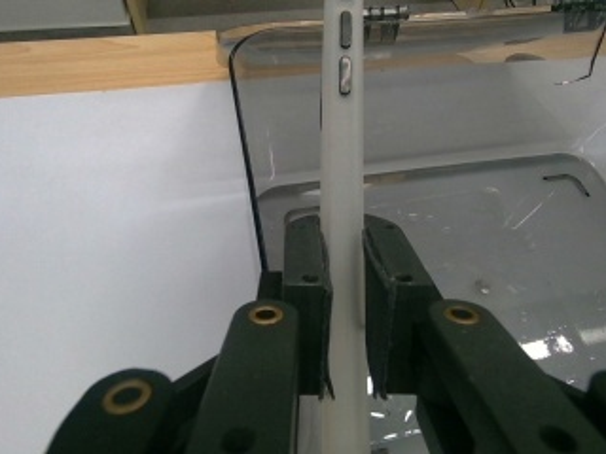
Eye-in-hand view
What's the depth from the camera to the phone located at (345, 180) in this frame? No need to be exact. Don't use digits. Three inches.
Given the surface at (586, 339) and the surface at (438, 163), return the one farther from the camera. The surface at (438, 163).
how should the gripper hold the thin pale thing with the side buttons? Grip it gently by its flat faces and keep the pressure off the buttons.
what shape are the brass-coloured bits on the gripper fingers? round rings
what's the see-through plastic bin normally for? holding or storing small items
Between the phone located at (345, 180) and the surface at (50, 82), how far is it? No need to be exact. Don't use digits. Thirteen inches.
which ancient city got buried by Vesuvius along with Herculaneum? Pompeii
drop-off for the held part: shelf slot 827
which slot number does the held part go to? It goes to shelf slot 827.
